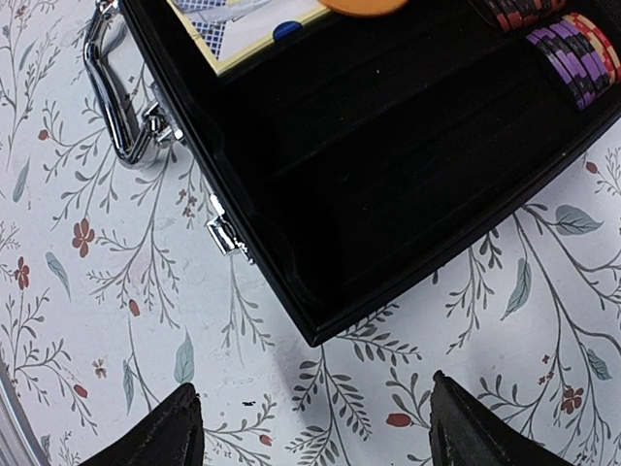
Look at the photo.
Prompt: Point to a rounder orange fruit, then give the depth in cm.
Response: Can't see any rounder orange fruit.

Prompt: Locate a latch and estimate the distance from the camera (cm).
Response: column 225, row 234, 10.5 cm

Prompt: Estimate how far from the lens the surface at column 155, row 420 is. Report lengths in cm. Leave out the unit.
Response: 6.8

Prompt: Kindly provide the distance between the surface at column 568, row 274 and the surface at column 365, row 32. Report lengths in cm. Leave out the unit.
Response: 14.1

